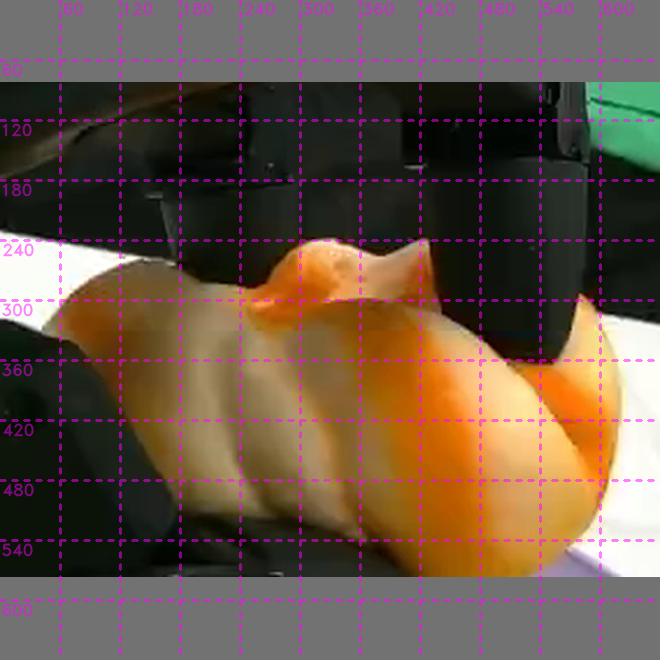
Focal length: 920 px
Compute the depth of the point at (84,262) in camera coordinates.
The distance between the lens and the point at (84,262) is 47.8 centimetres.
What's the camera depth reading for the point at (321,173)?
The camera's distance to the point at (321,173) comes out to 68.6 centimetres.
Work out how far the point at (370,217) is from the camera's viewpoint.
The point at (370,217) lies at roughly 69.9 centimetres from the camera.
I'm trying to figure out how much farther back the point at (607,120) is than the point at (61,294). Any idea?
The extra depth of the point at (607,120) over the point at (61,294) is 24.9 centimetres.
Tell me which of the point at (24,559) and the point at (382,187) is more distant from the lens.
Between the point at (382,187) and the point at (24,559), the one that lies farther from the camera is the point at (382,187).
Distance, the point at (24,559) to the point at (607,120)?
The estimated distance from the point at (607,120) to the point at (24,559) is 68.1 centimetres.
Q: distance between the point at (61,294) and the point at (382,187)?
From the point at (61,294) to the point at (382,187) it is 31.1 centimetres.
